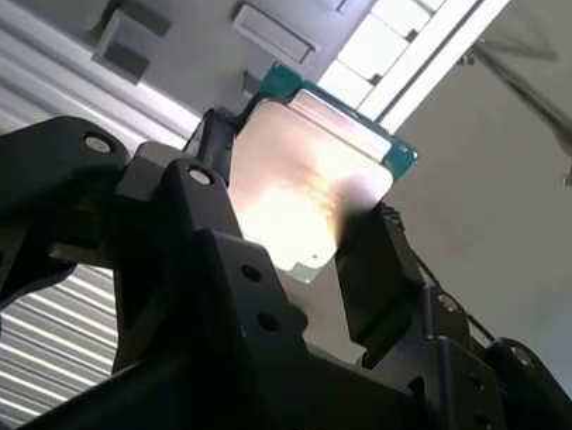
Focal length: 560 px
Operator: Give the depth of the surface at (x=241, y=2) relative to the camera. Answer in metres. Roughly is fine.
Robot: 0.37
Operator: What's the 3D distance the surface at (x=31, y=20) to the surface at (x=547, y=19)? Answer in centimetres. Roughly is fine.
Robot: 114
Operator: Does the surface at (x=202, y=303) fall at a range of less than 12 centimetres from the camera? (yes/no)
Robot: Yes
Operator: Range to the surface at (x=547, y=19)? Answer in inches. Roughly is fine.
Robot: 47
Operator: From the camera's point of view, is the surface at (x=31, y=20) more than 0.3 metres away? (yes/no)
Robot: Yes
